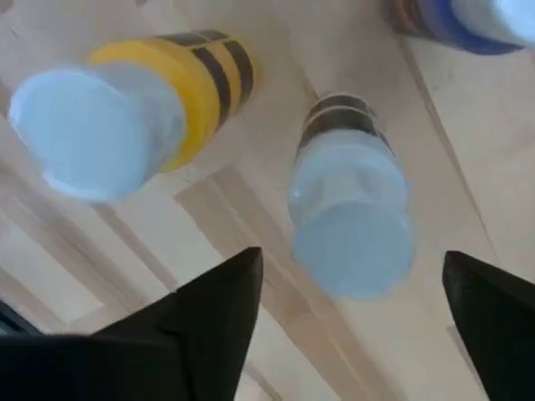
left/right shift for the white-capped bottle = Left by 5 millimetres
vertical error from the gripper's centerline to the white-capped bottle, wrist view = Up by 27 millimetres
